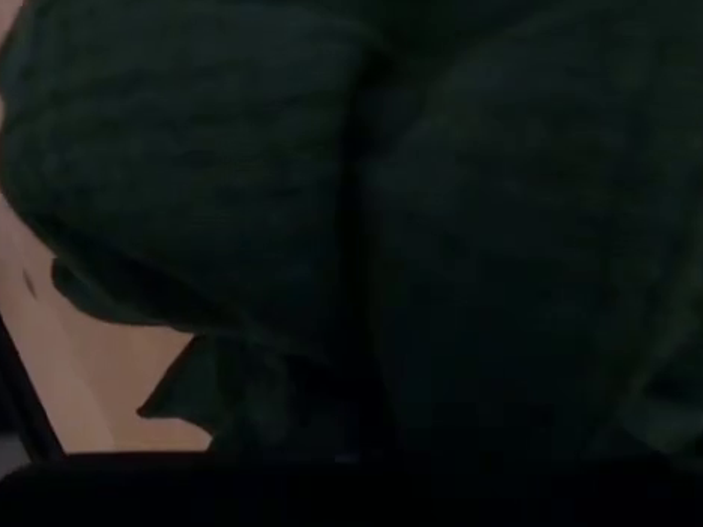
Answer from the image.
Using depth, how far is point (26,268) from point (39,401)? Answer: 8.2 centimetres.
What's the distance to point (2,391) from the camera position? Answer: 31.1 centimetres.
What's the distance to point (50,409) from the camera position? Answer: 30.5 centimetres.
Estimate depth: point (26,268). Answer: 30.6 centimetres.
